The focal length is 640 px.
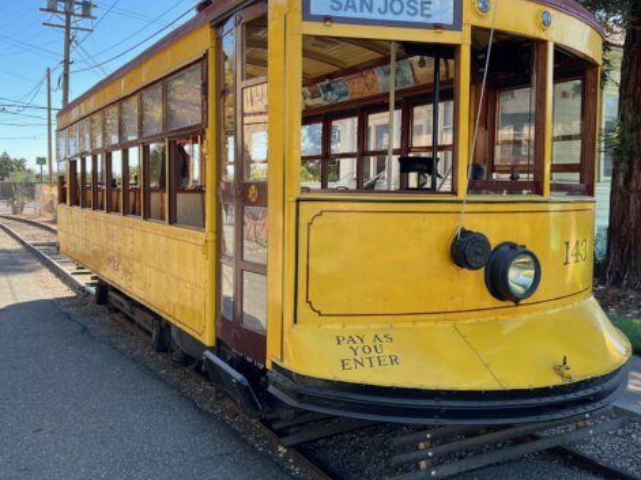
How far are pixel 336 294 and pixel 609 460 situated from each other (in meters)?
2.11

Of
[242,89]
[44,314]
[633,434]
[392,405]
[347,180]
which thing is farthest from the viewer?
[44,314]

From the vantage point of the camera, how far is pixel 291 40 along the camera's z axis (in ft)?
10.2

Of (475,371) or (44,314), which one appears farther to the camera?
(44,314)

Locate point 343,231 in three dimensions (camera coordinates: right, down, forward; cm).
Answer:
(12, -4, 319)

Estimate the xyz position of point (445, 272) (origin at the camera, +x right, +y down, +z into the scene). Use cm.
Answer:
(66, 17, 338)

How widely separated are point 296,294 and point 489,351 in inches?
40.4

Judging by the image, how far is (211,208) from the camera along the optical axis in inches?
164

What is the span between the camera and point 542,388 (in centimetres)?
308

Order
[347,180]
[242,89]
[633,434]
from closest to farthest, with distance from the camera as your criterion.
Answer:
1. [242,89]
2. [633,434]
3. [347,180]

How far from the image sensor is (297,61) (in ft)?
10.3

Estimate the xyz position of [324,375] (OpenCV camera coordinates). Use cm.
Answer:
(2, 63, 296)

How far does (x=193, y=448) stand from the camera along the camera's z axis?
13.4 ft

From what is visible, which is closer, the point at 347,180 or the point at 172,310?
the point at 172,310

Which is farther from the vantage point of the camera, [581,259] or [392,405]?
[581,259]

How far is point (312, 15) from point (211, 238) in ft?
5.48

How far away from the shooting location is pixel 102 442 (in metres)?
4.17

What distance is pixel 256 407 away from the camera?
3485 millimetres

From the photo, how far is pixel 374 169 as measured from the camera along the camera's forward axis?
5.85 meters

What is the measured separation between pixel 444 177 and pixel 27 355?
4.61m

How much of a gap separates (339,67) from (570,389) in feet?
10.5

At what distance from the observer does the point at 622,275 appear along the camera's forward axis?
8723 mm

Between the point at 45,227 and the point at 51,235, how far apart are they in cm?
255
